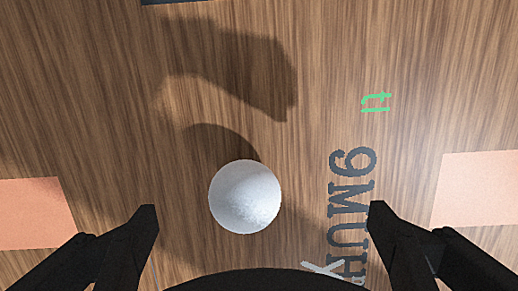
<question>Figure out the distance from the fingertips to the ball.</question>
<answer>1.7 centimeters.</answer>
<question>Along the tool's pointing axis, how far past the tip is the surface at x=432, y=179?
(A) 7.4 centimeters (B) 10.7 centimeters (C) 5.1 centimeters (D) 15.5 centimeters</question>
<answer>(C)</answer>
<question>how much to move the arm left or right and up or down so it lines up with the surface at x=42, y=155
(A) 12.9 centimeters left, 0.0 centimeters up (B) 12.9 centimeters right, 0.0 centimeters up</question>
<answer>(A)</answer>
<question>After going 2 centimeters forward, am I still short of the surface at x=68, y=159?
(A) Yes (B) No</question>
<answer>(A)</answer>
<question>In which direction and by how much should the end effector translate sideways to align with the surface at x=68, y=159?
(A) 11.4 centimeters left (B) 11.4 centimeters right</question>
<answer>(A)</answer>
